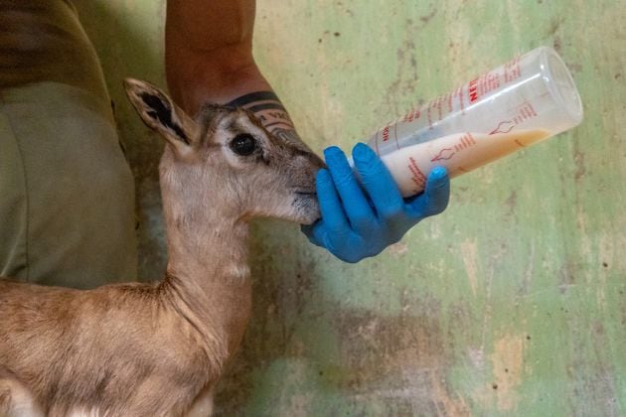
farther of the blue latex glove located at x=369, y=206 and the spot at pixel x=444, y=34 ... spot at pixel x=444, y=34
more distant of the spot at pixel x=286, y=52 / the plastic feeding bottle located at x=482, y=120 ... spot at pixel x=286, y=52
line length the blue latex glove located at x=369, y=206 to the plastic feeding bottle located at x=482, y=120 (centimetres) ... 13
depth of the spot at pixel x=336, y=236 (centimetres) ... 86
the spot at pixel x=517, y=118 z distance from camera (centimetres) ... 75
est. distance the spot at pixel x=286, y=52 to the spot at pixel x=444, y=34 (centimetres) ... 18
